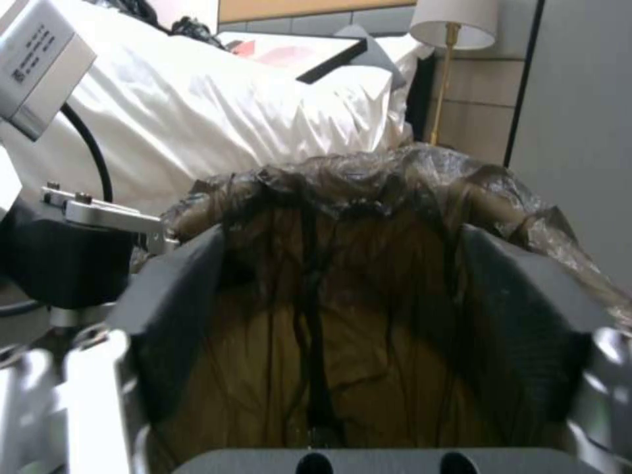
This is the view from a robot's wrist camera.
Where along the depth axis is the spot at pixel <586, 105>, counting from the camera in metres? -> 1.083 meters.
What is the depth value of the spot at pixel <554, 91> in metres? -> 1.140 meters.
which one closer to camera, the spot at pixel <556, 45> or the spot at pixel <401, 52>? -> The spot at pixel <556, 45>.
Can you tell if the spot at pixel <602, 37> is more than 2.2 meters away from the camera? Answer yes or no. -> No.
distance camera the spot at pixel <578, 162>
Give it in metres. -> 1.110 meters.
At what distance from the camera does the spot at pixel <438, 109> appear in metres? -> 1.236 meters.
Judging from the image, how far is the spot at pixel <602, 37> from the spot at pixel <554, 91> in metres? -> 0.162 meters.
I'd like to know the distance between the spot at pixel <556, 45> and the spot at pixel <578, 162>. Give it in metres. -> 0.319 meters.
